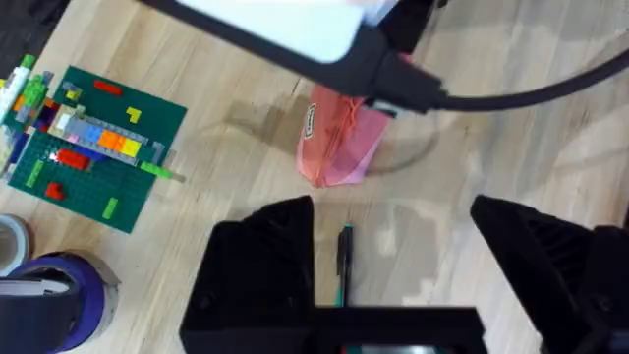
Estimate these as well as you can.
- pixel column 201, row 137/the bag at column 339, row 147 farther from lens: pixel column 201, row 137
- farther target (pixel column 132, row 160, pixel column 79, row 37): pixel column 79, row 37
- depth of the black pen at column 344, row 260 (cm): 39.5
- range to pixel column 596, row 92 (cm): 43.2
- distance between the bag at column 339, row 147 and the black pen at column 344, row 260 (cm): 13.0
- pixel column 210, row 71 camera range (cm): 44.3
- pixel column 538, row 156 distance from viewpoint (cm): 42.0
